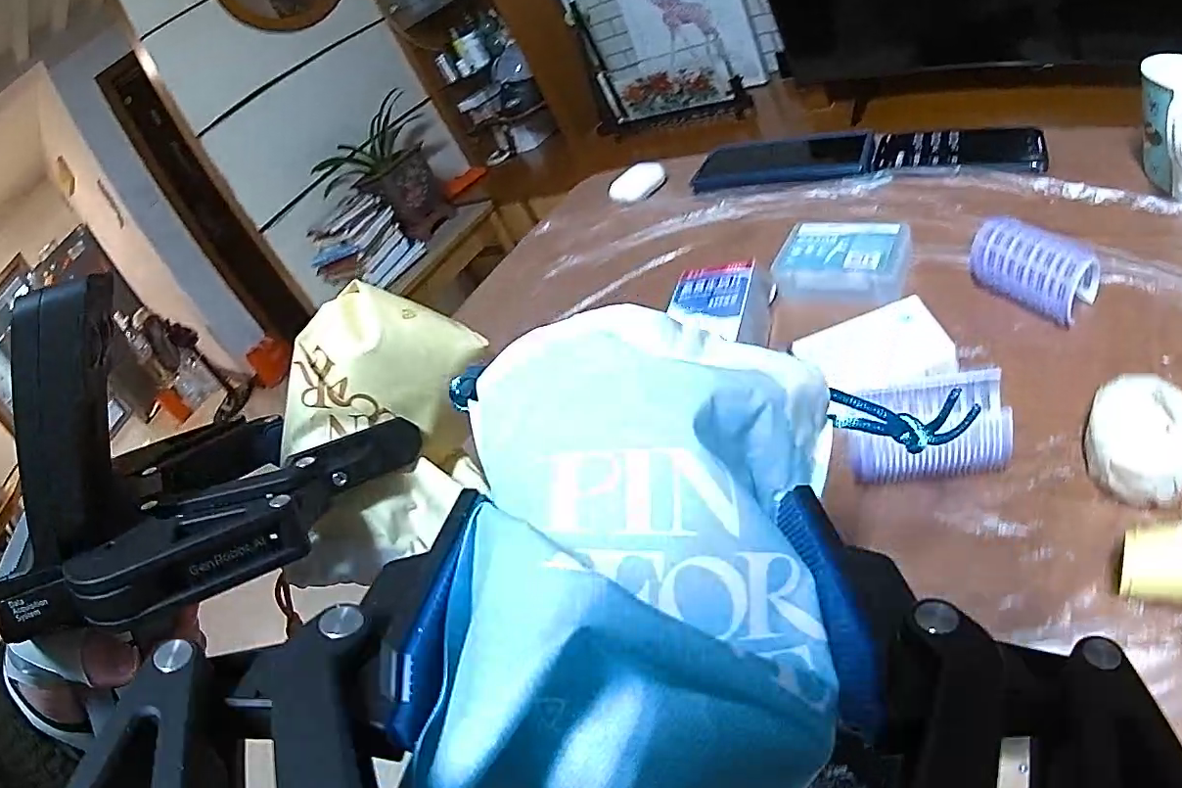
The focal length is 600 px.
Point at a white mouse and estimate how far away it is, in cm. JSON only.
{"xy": [637, 182], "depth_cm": 57.3}
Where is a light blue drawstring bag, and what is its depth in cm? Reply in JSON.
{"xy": [659, 581], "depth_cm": 8.5}
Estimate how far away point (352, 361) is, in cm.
20.5
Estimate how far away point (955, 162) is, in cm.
39.3
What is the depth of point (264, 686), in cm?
6.4
